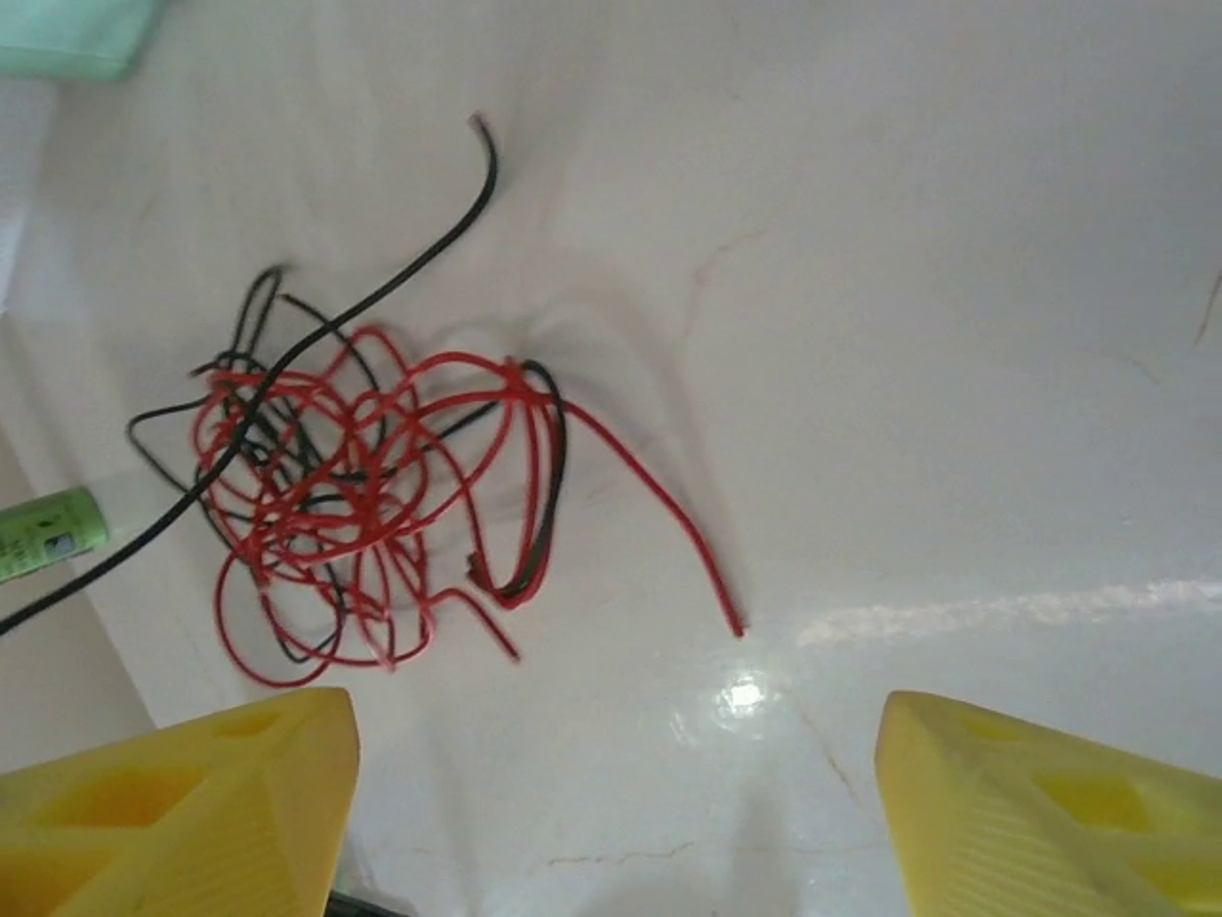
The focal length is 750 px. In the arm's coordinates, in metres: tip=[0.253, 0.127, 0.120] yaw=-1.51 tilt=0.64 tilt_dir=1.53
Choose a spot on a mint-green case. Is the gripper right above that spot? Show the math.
Mint-green case: pixel (62, 39)
Going straight down, the gripper lands at: (894, 458)
Gap right in the image ≈ -0.315 m
Gap up in the image ≈ 0.101 m
Image right, in the arm's axes = (cos(yaw), sin(yaw)) = (cos(-1.51), sin(-1.51)) = (0.061, -0.998)
Image up, in the arm's axes = (-sin(yaw), cos(yaw)) = (0.998, 0.061)
Move = gap right · image right + gap up · image up = -0.315 · (0.061, -0.998) + 0.101 · (0.998, 0.061) = (0.082, 0.321) m
New position = tip + move = (0.253, 0.127) + (0.082, 0.321) = (0.335, 0.448) m
Distance to move = √(0.082² + 0.321²) = 0.331 m
Lined up (within 0.02 m)? 0.331 ≥ 0.02, so no
